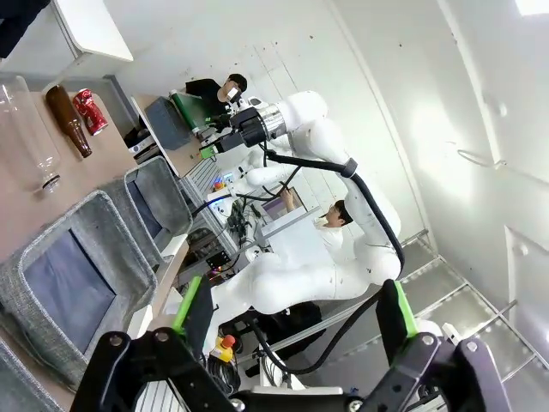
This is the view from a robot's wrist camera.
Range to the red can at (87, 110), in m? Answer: 0.691 m.
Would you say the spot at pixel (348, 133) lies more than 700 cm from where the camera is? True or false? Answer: False.
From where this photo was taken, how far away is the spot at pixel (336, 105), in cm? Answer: 348.8 cm.
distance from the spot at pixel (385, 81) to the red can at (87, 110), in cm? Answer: 323.7 cm.
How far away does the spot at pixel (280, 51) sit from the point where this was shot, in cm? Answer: 320.0 cm.
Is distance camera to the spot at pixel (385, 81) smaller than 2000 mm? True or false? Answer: False.
